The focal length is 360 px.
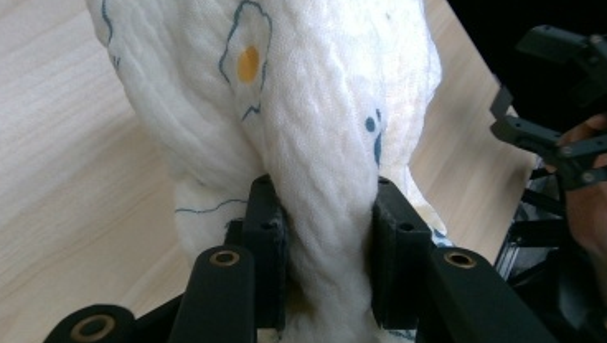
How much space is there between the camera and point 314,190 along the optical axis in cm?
8.2

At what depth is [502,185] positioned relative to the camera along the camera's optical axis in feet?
1.22

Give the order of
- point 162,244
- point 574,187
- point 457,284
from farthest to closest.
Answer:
1. point 574,187
2. point 162,244
3. point 457,284

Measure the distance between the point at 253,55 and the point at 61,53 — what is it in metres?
0.15

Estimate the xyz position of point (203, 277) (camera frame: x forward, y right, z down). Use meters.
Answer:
(0.063, -0.018, 0.019)

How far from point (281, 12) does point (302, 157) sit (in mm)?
32

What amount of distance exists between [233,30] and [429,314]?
79mm

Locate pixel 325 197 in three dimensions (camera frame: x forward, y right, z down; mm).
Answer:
(82, 5, 6)

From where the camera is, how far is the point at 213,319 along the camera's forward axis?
0.176ft

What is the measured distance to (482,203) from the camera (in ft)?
1.14

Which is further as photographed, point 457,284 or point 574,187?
point 574,187

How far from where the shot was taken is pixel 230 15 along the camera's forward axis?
8.9cm

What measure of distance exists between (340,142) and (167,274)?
0.479 ft

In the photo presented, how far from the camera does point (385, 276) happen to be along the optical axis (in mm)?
79

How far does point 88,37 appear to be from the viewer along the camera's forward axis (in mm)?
185

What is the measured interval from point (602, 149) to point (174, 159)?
0.28m

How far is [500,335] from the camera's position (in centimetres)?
5.2

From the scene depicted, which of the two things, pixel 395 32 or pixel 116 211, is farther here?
pixel 116 211

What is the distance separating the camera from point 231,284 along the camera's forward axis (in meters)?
0.06

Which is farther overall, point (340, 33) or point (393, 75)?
point (393, 75)

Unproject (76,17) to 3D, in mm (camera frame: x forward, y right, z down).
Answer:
(184, -119, -81)

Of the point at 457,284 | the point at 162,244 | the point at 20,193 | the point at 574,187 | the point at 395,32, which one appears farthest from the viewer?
the point at 574,187

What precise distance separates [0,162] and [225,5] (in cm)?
14.0
